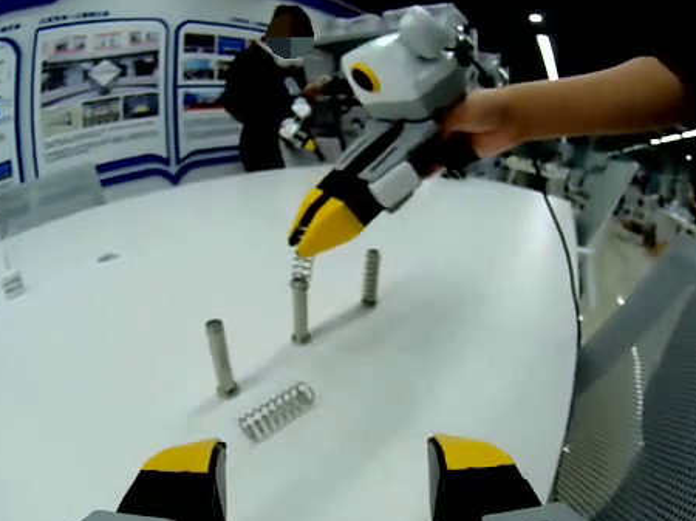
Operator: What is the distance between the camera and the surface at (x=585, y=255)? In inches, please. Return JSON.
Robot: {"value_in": 31.8}
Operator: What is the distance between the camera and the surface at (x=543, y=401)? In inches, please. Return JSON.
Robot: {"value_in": 8.2}
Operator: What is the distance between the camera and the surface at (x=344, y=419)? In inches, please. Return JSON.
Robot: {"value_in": 7.7}
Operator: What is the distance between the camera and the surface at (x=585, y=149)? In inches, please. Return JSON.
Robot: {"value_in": 141.3}
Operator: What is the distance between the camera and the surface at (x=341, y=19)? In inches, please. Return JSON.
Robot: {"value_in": 93.4}
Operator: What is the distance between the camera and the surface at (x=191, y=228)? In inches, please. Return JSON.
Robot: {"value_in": 22.2}
